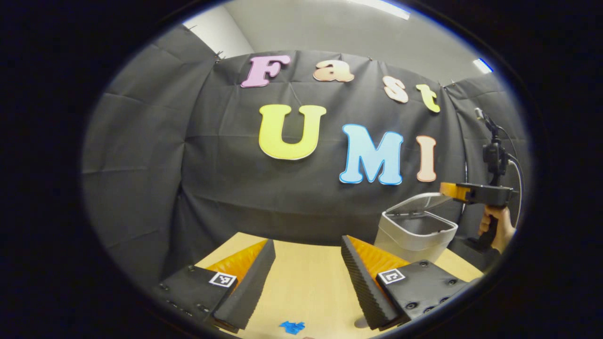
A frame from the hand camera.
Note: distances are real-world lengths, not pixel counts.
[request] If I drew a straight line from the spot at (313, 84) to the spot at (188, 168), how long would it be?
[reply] Approx. 90.7 cm
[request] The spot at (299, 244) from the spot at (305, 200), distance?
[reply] Approx. 26.7 cm
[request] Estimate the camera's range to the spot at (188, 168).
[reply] Approx. 73.4 cm
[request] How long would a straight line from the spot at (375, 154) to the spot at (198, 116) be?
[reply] Approx. 105.0 cm
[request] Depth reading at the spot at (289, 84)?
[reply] Approx. 69.1 cm
